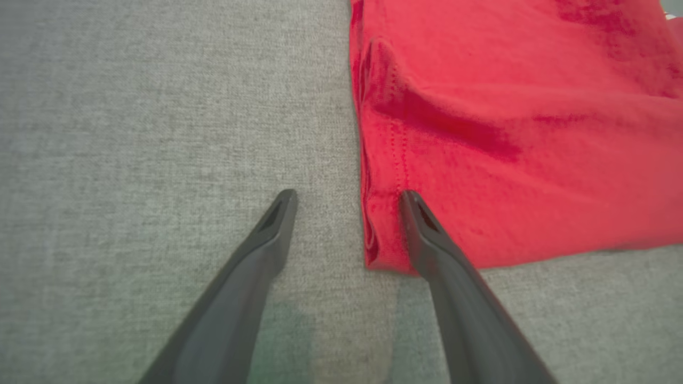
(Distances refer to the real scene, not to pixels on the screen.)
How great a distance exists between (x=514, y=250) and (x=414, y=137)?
0.060 metres

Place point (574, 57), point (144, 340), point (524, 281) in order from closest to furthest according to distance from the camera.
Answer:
point (144, 340), point (524, 281), point (574, 57)

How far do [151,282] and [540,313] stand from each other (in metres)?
0.137

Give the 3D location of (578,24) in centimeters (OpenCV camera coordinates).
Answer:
(15.9, -10.6, 16.4)

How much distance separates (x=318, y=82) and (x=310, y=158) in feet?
0.122

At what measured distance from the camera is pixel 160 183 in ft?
0.286

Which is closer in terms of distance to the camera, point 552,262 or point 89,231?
point 89,231

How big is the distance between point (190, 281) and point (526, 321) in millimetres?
119

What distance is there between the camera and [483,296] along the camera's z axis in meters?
0.064

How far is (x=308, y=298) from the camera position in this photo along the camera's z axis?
3.32 inches

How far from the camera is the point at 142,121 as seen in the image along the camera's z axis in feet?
0.305

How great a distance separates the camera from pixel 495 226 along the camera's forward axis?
103mm

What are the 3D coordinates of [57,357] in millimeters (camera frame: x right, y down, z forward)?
(-78, 48, 67)

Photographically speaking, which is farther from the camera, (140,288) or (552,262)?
(552,262)

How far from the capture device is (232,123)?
0.327 ft

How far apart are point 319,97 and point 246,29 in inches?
1.91

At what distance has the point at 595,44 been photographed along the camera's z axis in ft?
0.526

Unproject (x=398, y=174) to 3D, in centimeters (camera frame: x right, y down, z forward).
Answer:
(2.3, -0.4, 10.3)

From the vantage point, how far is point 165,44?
107 millimetres

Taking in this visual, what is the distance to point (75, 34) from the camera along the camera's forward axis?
0.334 ft

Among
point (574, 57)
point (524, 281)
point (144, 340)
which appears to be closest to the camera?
point (144, 340)

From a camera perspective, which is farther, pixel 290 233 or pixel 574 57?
pixel 574 57
